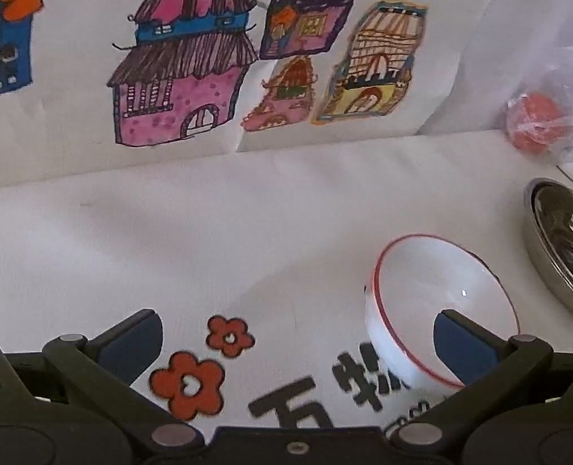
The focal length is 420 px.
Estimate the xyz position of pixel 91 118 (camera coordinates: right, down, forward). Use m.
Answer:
(-0.101, -0.058, 0.195)

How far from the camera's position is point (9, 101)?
160 mm

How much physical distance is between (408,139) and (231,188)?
18.8cm

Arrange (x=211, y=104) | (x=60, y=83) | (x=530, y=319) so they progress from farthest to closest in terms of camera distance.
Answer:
(x=530, y=319) > (x=211, y=104) > (x=60, y=83)

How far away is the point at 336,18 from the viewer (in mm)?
227

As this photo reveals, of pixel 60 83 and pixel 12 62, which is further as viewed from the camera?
pixel 60 83

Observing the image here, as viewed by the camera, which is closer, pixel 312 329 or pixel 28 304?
pixel 28 304

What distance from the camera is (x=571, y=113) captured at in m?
0.379

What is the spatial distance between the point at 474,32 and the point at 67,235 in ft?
1.119

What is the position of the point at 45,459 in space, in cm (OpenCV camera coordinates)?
(-3.6, 3.4, 4.8)

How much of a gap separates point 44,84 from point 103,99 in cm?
3.4

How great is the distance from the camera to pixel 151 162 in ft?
0.771

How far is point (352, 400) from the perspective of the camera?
0.182 meters

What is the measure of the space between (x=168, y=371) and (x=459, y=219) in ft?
0.785

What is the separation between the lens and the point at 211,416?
15.7cm

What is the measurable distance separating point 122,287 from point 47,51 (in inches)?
4.49

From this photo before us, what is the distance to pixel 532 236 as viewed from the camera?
0.291 metres

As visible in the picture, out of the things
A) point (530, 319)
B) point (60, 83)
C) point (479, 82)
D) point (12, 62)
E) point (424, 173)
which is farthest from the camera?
point (479, 82)

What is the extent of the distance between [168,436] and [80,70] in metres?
0.174

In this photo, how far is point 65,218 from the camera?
0.191 meters

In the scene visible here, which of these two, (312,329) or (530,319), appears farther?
(530,319)

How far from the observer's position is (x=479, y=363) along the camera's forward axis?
10.6cm

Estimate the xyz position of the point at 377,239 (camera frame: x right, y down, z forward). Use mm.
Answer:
(57, 5, 259)
